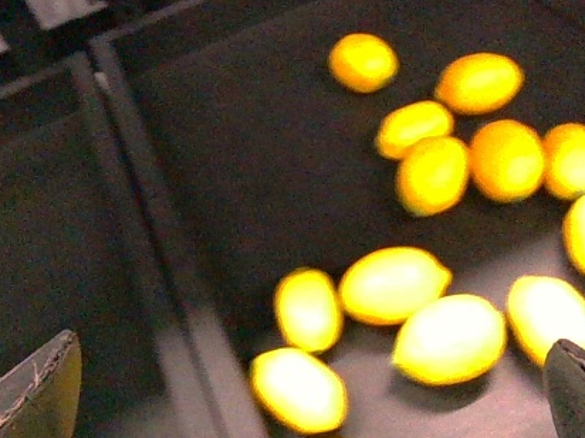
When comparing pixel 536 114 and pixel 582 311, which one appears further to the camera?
pixel 536 114

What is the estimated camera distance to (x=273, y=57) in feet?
2.589

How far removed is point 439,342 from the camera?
428 mm

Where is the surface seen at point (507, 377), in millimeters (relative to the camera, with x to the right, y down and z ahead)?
(168, 124, 446)

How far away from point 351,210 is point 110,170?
0.868ft

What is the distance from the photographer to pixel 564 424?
97 mm

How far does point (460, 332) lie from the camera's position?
1.406 ft

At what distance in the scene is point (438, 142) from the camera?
56.2 cm

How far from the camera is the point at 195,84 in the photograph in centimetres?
78.7

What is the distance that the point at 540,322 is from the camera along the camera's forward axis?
432 mm

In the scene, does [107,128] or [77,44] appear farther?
[77,44]

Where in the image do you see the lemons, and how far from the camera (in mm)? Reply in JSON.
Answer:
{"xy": [449, 339], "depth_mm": 427}

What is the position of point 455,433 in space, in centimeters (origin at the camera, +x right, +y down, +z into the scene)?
(12.2, 16.1, 42.6)

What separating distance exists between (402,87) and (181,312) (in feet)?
1.309

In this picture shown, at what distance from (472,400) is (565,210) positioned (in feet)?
0.703

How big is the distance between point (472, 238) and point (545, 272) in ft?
0.234

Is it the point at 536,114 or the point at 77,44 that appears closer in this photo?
the point at 536,114

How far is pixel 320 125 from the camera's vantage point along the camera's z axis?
0.687 metres
